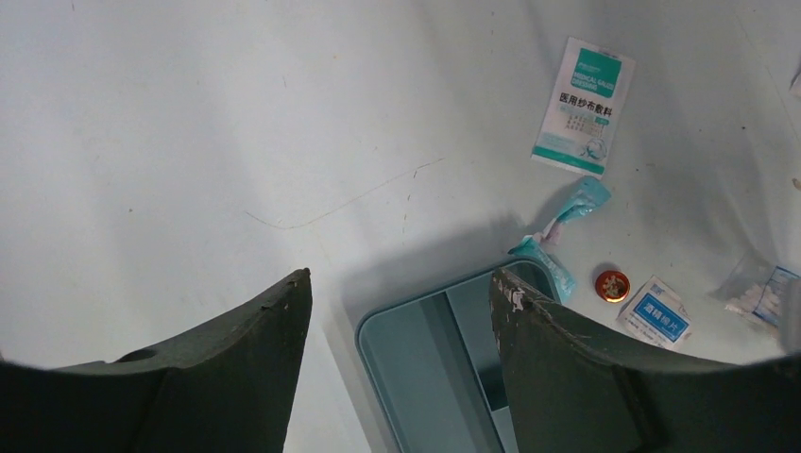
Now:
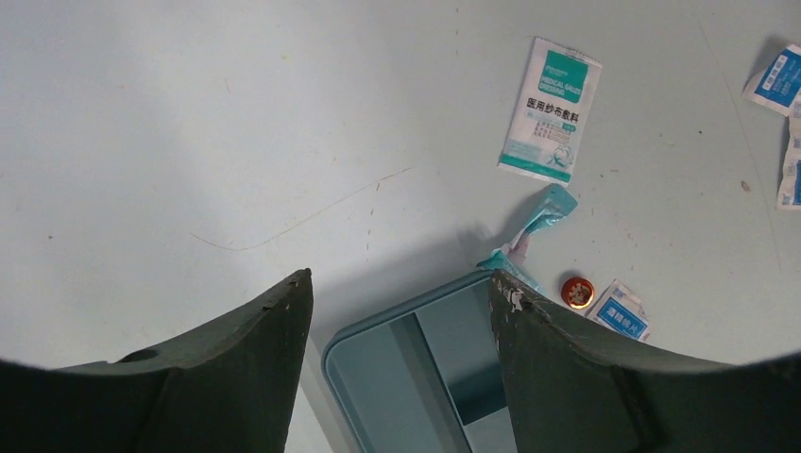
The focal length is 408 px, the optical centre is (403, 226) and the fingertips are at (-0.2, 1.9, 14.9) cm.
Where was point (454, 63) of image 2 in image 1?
[489, 61]
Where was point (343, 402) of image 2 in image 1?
[375, 380]
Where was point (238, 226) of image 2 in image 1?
[286, 206]
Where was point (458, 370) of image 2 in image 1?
[488, 354]
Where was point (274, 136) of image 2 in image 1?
[322, 126]
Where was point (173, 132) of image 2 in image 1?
[234, 122]
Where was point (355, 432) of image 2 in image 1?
[387, 414]
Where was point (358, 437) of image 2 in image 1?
[390, 419]
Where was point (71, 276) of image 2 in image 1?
[143, 246]
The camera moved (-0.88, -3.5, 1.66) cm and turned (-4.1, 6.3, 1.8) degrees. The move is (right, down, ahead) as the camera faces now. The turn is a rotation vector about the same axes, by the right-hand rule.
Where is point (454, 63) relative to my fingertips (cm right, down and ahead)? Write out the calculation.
In image 1: (489, 61)
Lens distortion: small
With the camera's turn undone = (489, 61) rotated by (4.1, -6.3, -1.8) degrees = (439, 27)
Parallax in y = 27 − 63 = -36 px
Pixels from centre = 27 − 226 = -199 px
Depth = (focal length × move down − pixels from centre × move ahead) ÷ parallax = (408 × (-3.5) − (-199) × 1.66) ÷ (-36) = (-1428 − (-330.34)) ÷ (-36) = -1097.66 ÷ (-36) = 30.5 cm
Right of the camera = (x − centre x) × depth ÷ focal length = (454 − 403) × 30.5 ÷ 408 = 3.8 cm
Down from the camera = (y − centre y) × depth ÷ focal length = (63 − 226) × 30.5 ÷ 408 = -12.2 cm
From the fingertips = (right, down, depth) − fingertips = (3.8, -12.2, 30.5) − (-0.2, 1.9, 14.9) = (4.0, -14.1, 15.6) cm
Between the fingers? no
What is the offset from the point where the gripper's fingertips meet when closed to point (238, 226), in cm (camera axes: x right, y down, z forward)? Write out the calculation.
In image 1: (286, 206)
Lens distortion: small
With the camera's turn undone = (286, 206) rotated by (4.1, -6.3, -1.8) degrees = (234, 180)
Parallax in y = 180 − 226 = -46 px
Pixels from centre = 180 − 226 = -46 px
Depth = (focal length × move down − pixels from centre × move ahead) ÷ parallax = (408 × (-3.5) − (-46) × 1.66) ÷ (-46) = (-1428 − (-76.36)) ÷ (-46) = -1351.64 ÷ (-46) = 29.4 cm
Right of the camera = (x − centre x) × depth ÷ focal length = (238 − 403) × 29.4 ÷ 408 = -11.9 cm
Down from the camera = (y − centre y) × depth ÷ focal length = (226 − 226) × 29.4 ÷ 408 = 0.0 cm
From the fingertips = (right, down, depth) − fingertips = (-11.9, 0.0, 29.4) − (-0.2, 1.9, 14.9) = (-11.7, -1.9, 14.5) cm
Between the fingers? no
